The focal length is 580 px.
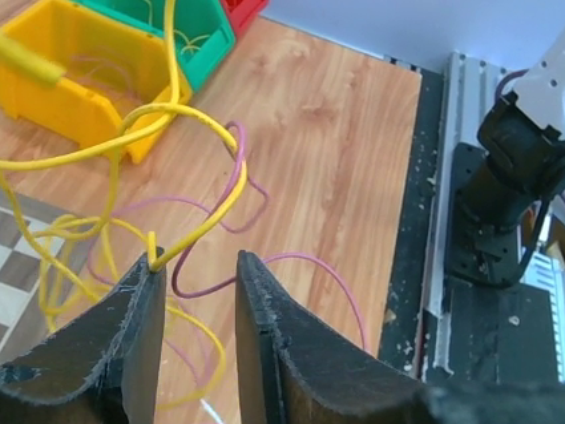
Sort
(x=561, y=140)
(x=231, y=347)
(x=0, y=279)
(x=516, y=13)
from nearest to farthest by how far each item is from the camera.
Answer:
(x=0, y=279) < (x=231, y=347) < (x=561, y=140) < (x=516, y=13)

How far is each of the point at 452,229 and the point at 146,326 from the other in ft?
1.818

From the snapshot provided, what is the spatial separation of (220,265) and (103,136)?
162 mm

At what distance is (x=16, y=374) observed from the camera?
0.068m

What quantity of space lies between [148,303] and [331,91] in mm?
646

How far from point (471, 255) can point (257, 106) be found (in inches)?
10.94

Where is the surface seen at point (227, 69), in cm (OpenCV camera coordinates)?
(-6.8, -17.4, 69.5)

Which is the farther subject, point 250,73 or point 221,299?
point 250,73

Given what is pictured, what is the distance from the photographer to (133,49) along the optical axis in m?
0.576

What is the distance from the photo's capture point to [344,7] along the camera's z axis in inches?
33.26

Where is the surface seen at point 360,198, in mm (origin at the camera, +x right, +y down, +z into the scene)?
(79, -14, 615)

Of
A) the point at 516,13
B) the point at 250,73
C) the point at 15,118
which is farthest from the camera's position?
the point at 516,13

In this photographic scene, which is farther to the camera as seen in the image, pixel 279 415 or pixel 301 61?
pixel 301 61

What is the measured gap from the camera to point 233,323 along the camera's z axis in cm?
47.9

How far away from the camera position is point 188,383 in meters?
0.435

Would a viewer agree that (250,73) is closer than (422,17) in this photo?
Yes

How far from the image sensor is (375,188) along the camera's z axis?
0.631 meters

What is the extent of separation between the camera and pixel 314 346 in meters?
0.088

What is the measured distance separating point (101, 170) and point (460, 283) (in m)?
0.360

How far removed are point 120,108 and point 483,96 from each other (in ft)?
1.593

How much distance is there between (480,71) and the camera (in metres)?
0.840

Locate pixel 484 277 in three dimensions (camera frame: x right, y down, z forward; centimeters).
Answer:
(18.9, 6.2, 57.9)

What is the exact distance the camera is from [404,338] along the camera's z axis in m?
0.528
